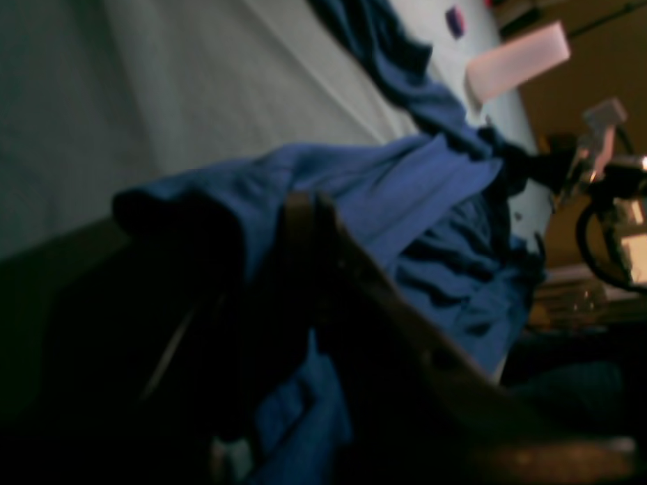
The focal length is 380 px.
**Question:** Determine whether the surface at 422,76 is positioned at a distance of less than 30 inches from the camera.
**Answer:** Yes.

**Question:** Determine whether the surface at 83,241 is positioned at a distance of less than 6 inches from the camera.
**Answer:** Yes.

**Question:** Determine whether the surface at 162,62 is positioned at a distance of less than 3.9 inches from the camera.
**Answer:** No.

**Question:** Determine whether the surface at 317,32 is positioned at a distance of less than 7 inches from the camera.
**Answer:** No.

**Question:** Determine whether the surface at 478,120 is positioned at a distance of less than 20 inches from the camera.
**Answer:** No.

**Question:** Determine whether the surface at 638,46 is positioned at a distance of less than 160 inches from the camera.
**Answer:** Yes.

